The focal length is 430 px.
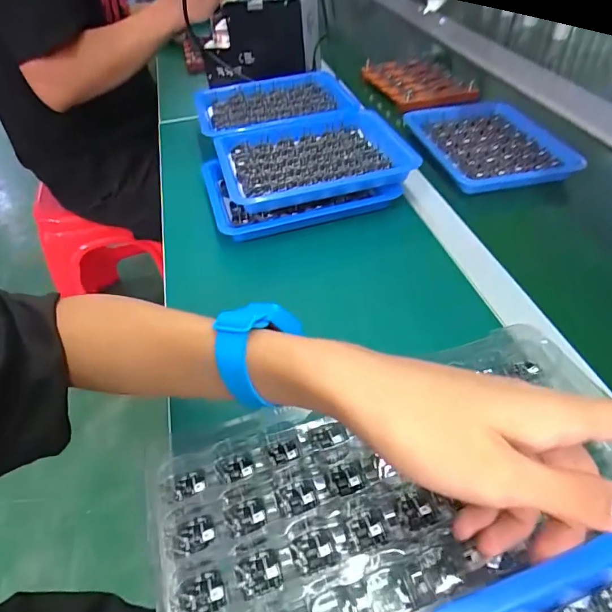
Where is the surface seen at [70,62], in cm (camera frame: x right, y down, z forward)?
(-36.6, -37.9, 67.5)

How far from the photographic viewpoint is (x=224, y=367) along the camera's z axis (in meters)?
0.23

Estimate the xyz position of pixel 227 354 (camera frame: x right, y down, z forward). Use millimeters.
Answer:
(-41, 25, 227)

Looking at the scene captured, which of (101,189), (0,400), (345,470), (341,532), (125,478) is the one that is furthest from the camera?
(125,478)

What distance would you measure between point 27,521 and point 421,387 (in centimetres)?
105.2

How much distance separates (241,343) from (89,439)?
98.6cm

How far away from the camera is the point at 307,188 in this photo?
45.7cm

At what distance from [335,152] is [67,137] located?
1.845 feet

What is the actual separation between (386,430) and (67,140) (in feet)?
2.83

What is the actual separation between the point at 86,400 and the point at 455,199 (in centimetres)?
93.9

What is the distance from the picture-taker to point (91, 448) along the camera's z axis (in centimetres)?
102.0

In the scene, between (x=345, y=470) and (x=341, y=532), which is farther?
(x=345, y=470)

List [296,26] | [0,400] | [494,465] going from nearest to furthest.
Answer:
[494,465]
[0,400]
[296,26]

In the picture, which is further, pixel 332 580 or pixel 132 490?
pixel 132 490

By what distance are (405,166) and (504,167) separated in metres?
0.17

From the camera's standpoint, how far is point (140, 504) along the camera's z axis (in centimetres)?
97.6

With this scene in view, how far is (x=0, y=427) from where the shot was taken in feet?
0.75

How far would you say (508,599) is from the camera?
0.19 m

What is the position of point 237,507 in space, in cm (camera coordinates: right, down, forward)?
(-4.3, 12.6, 27.1)

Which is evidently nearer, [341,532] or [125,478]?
[341,532]

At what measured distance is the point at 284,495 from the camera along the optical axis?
275mm

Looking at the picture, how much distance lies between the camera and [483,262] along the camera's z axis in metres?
0.61

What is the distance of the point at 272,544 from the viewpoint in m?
0.25
